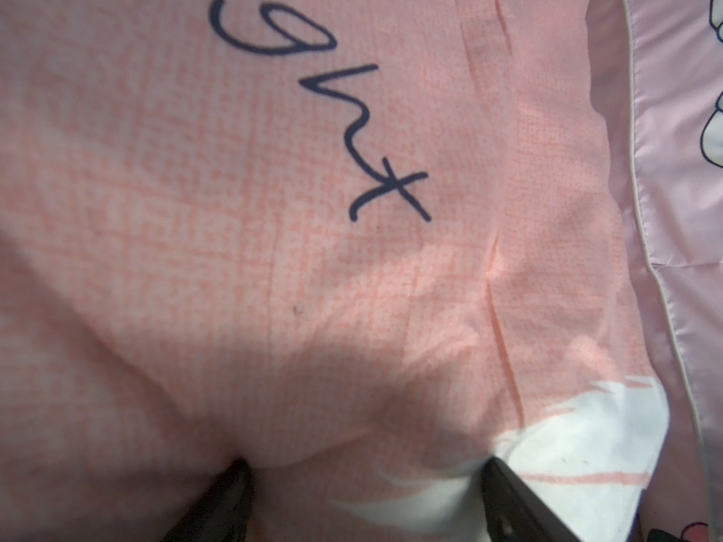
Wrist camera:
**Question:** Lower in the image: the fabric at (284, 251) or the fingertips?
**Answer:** the fingertips

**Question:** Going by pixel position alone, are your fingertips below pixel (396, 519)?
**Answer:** no

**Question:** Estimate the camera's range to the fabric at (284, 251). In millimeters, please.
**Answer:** 65 mm

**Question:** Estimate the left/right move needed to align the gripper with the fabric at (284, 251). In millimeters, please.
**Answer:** 19 mm left

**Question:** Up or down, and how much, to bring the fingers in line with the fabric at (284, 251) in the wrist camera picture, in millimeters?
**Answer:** 63 mm up

